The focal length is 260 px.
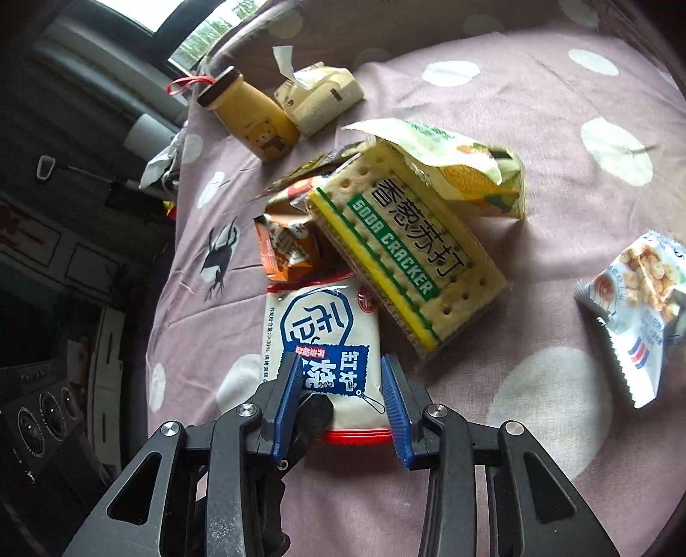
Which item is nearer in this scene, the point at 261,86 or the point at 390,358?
the point at 390,358

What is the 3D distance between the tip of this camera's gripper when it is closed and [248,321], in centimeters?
11.7

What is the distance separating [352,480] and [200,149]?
0.581 meters

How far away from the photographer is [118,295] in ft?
5.057

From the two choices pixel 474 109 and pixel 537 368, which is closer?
pixel 537 368

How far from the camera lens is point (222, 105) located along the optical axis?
223mm

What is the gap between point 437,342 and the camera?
110 millimetres

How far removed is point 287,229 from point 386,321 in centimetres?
7.8

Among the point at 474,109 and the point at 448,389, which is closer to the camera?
the point at 448,389

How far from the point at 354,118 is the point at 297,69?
0.807ft

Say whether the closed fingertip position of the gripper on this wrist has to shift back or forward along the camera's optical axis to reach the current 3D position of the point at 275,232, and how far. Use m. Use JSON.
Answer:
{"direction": "forward", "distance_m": 0.027}

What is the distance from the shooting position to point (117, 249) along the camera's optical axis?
1.513m

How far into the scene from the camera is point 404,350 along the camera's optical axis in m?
0.137

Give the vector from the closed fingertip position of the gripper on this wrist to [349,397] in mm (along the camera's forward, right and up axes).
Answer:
(-14, 3, -12)

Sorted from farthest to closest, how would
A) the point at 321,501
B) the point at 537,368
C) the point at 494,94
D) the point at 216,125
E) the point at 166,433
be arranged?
1. the point at 216,125
2. the point at 494,94
3. the point at 321,501
4. the point at 537,368
5. the point at 166,433

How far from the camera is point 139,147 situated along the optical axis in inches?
26.69

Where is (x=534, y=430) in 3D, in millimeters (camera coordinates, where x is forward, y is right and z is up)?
(85, 89, -63)

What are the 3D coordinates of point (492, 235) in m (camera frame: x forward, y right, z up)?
(0.130, 0.086, 0.033)

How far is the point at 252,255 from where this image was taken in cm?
24.5

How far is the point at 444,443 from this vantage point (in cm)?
6.3

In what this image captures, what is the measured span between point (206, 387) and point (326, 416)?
163 mm

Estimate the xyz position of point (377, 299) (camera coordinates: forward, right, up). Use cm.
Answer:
(12.9, 1.8, -0.3)

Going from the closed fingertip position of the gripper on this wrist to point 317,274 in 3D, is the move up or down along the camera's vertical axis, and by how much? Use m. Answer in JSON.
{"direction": "up", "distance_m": 0.048}

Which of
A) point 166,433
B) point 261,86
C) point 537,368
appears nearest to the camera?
point 166,433

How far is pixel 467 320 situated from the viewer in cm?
10.9

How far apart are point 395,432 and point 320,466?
0.082 meters

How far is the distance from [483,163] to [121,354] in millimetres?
2123
